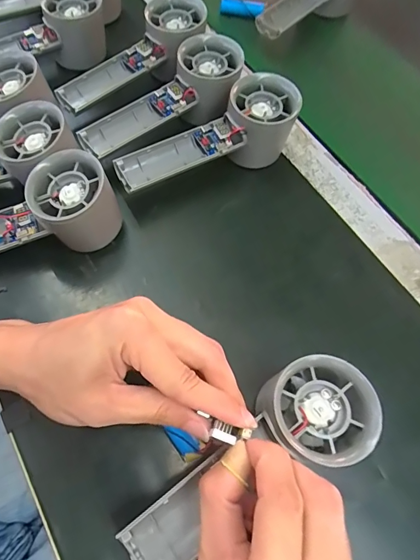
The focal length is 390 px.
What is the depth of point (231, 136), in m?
0.299
